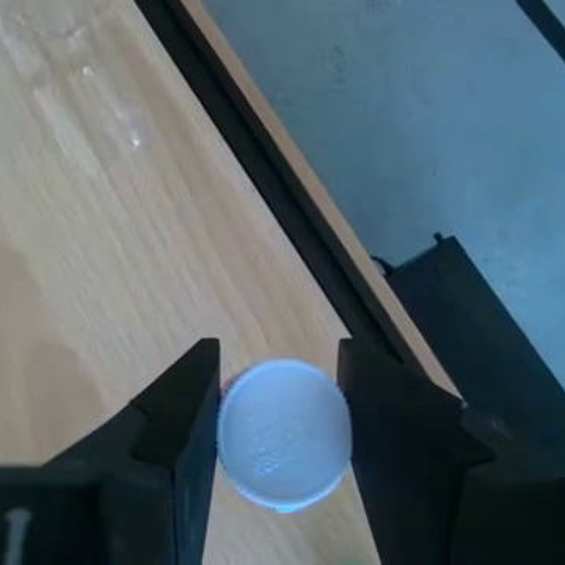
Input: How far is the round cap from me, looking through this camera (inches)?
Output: The distance between the lens and the round cap is 3.5 inches.
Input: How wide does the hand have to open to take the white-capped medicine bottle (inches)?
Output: The white-capped medicine bottle measures 0.9 inches across.
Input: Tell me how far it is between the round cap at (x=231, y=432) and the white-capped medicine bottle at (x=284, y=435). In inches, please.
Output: The estimated distance from the white-capped medicine bottle to the round cap is 0.4 inches.
